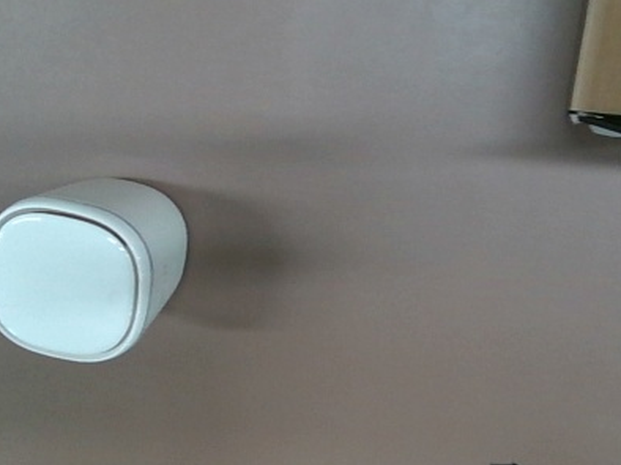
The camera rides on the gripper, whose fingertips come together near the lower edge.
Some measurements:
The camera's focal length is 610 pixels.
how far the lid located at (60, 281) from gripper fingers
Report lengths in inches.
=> 15.0 in
